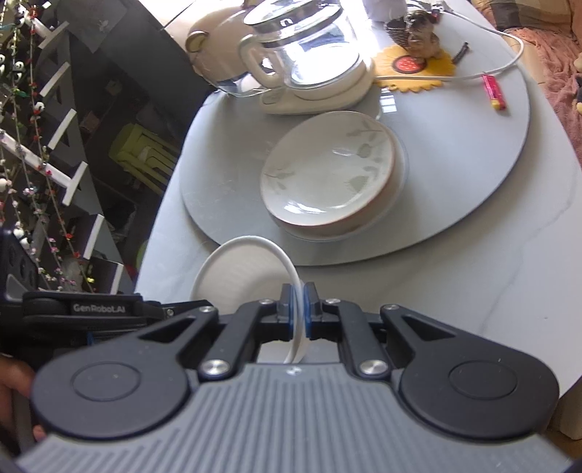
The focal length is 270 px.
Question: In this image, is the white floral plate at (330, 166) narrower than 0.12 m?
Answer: nope

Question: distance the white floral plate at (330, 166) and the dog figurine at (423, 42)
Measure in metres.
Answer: Looks like 0.305 m.

